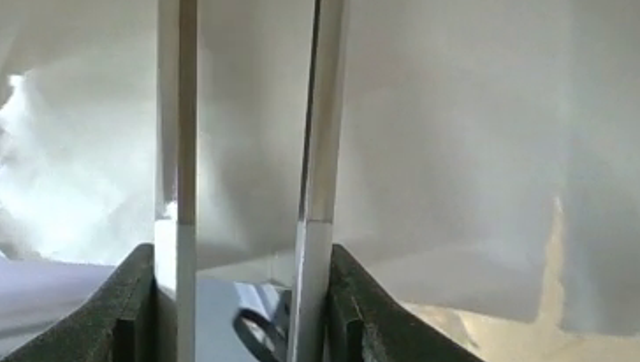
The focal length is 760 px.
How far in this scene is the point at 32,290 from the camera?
2.056ft

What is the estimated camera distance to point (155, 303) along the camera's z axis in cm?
11.2

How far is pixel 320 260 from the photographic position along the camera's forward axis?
0.126m

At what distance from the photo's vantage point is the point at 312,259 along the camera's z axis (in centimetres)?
12.6
